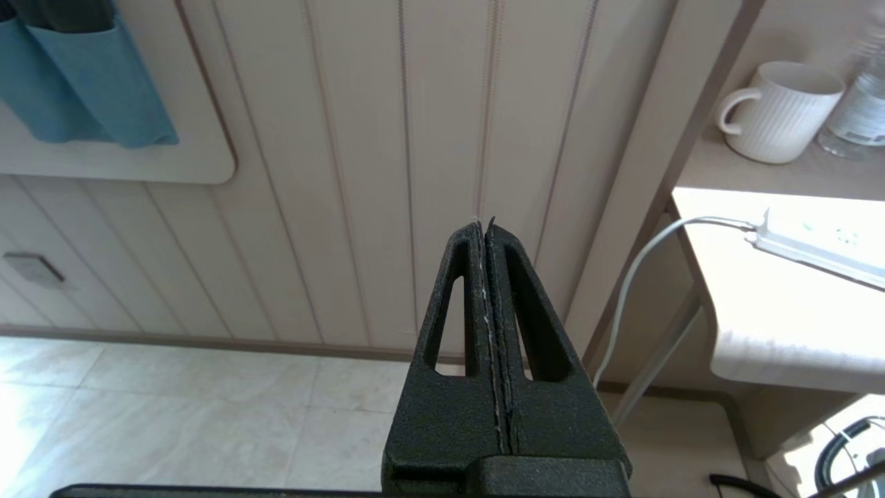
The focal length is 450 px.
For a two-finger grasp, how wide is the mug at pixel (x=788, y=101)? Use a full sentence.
The width of the mug at pixel (x=788, y=101) is 9.4 cm.
